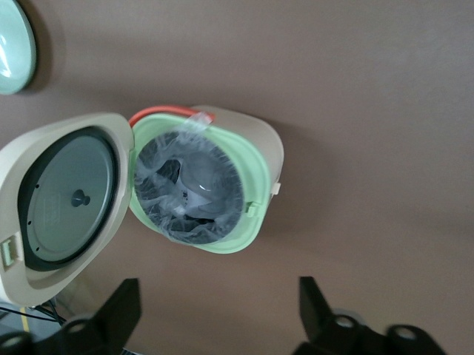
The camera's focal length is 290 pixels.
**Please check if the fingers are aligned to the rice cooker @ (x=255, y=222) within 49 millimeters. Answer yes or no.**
Yes

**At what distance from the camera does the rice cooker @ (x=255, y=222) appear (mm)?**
~325 millimeters

